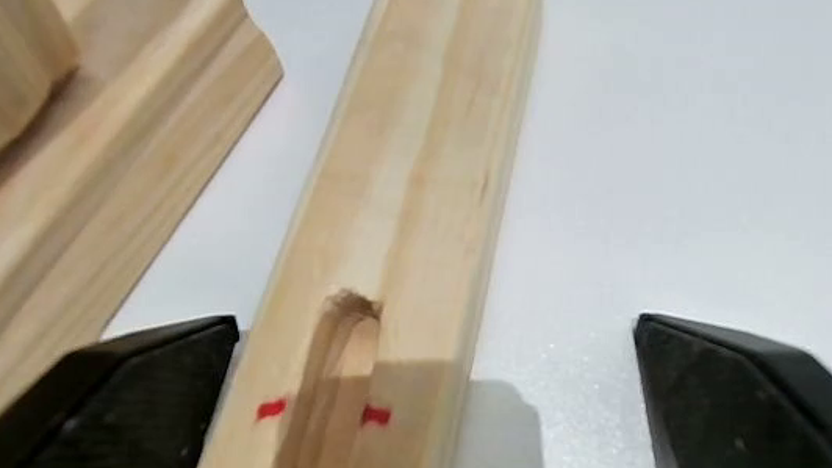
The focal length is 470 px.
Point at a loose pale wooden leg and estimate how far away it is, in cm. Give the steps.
Position in the image: (391, 208)
Endpoints: (275, 263), (480, 320)
Span in pixels = √((480 − 275)² + (320 − 263)²) = 213 px
Physical span ≈ 4.1 cm
Distance from the camera = focal length × physical span / span in pixels = 470 × 4.1 / 213 = 9.0 cm
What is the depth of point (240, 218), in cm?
11.6
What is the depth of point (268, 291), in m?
0.09
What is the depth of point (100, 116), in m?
0.10
